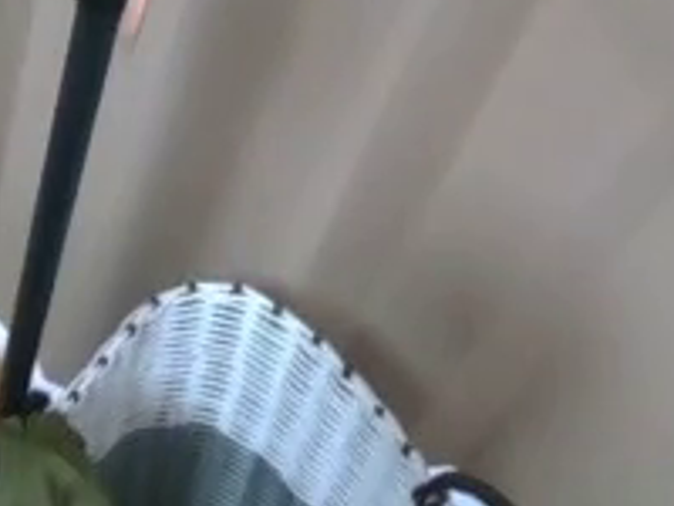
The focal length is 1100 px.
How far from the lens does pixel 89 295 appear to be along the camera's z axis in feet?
3.606

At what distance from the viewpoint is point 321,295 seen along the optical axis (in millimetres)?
1041

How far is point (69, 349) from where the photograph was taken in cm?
117.1

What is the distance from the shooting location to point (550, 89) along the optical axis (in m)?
0.812

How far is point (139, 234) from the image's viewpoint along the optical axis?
99.8 cm

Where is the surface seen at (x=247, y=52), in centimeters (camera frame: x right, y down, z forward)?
(-6.7, -15.3, 82.3)

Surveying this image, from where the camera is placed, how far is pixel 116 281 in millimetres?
1060

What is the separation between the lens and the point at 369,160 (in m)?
0.884

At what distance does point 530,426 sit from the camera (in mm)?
1180

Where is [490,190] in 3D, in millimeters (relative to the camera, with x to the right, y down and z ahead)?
(125, -52, 903)

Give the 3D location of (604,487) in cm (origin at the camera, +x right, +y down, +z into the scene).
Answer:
(29.9, 25.9, 125.7)

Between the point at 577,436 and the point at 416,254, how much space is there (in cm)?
33.4

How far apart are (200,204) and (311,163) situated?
12.8cm

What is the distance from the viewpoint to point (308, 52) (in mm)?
818

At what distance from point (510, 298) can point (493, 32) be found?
314mm

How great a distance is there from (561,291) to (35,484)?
56.2 centimetres
